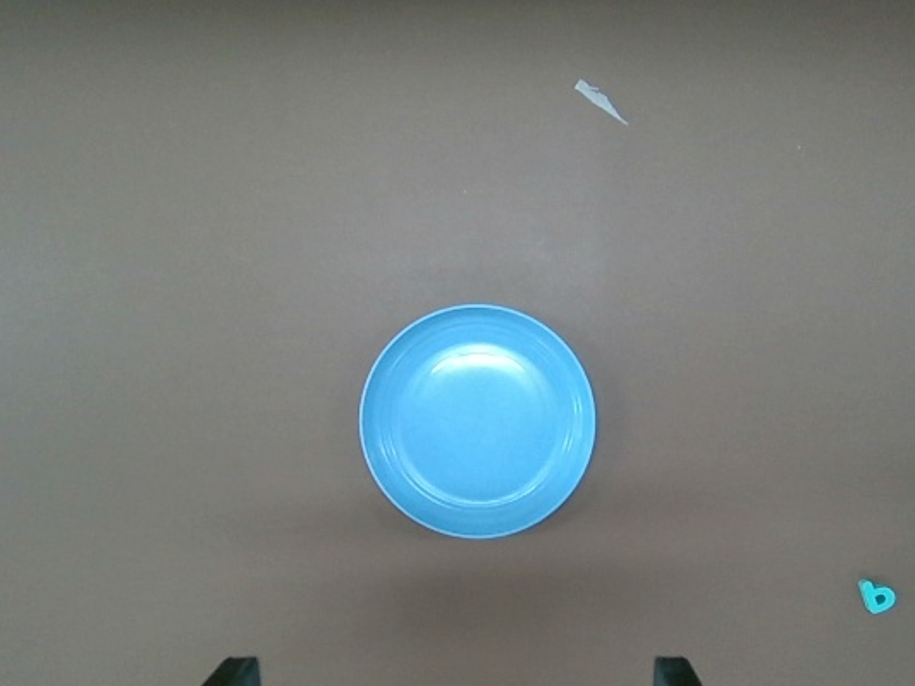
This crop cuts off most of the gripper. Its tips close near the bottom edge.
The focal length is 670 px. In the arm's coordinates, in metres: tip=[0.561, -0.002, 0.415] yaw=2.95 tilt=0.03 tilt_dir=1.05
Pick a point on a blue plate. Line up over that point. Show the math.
Blue plate: at (480, 422)
Where the gripper would land: (494, 434)
Offset right in the picture ≈ -0.011 m
Offset up in the picture ≈ 0.011 m
Picture right, in the arm's axes = (cos(yaw), sin(yaw)) = (cos(2.95), sin(2.95)) = (-0.982, 0.190)
Picture up, in the arm's axes = (-sin(yaw), cos(yaw)) = (-0.190, -0.982)
Move = offset right · picture right + offset up · picture up = -0.011 · (-0.982, 0.190) + 0.011 · (-0.190, -0.982) = (0.009, -0.013) m
Target = tip + move = (0.561, -0.002) + (0.009, -0.013) = (0.570, -0.015) m
Length of the move = √(0.009² + (-0.013)²) = 0.016 m
Already lined up (within 0.02 m)? 0.016 < 0.02, so yes
